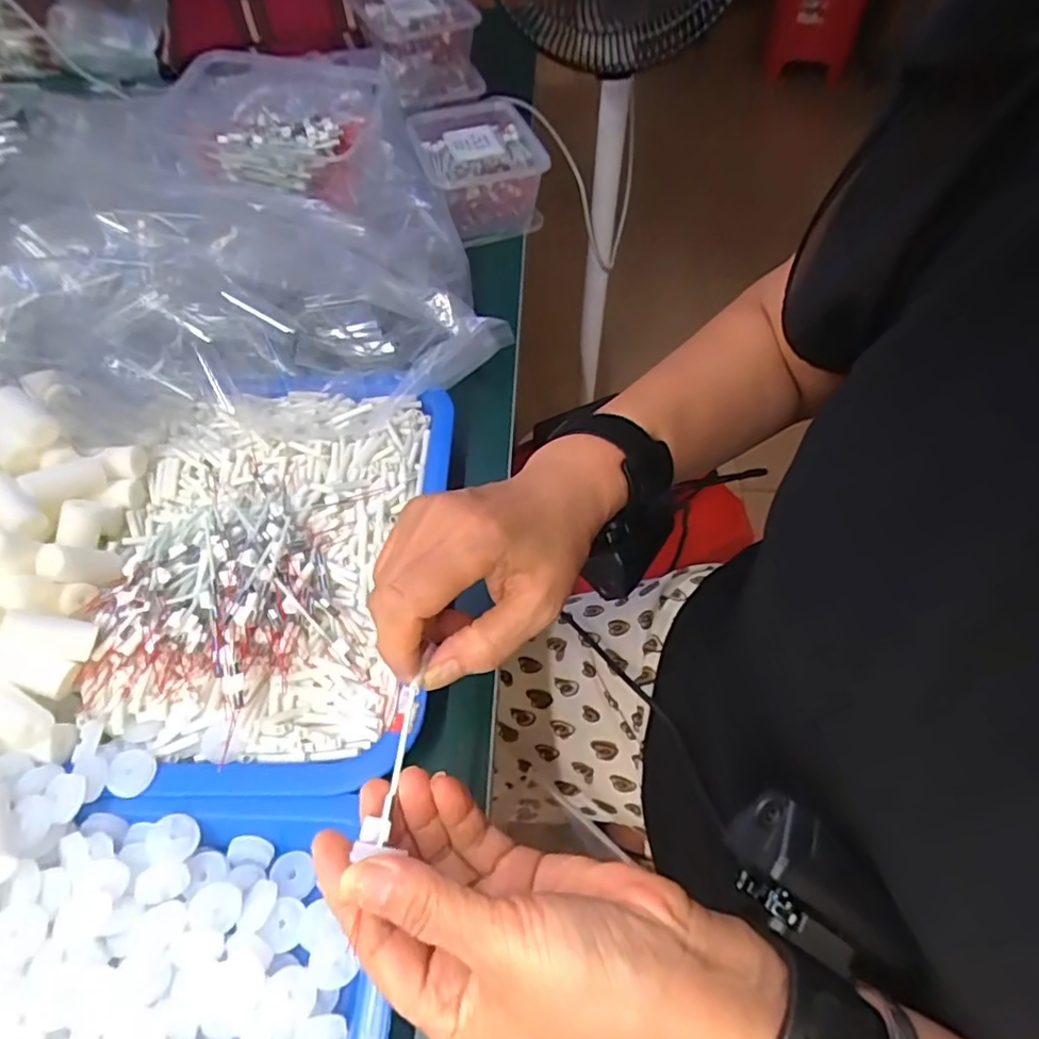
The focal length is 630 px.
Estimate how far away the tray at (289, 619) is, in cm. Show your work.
Opposite edges: (240, 423), (240, 796)
Physical size ≈ 22.7 cm
Apparent size = 796 - 423 = 373 px
Distance = focal length × physical size / apparent size = 630 × 22.7 / 373 = 38.3 cm
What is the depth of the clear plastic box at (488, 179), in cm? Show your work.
Opposite edges: (457, 105), (522, 235)
Physical size ≈ 15.4 cm
Apparent size = √((522 - 457)² + (235 - 105)²) = 145 px
Distance = focal length × physical size / apparent size = 630 × 15.4 / 145 = 66.9 cm
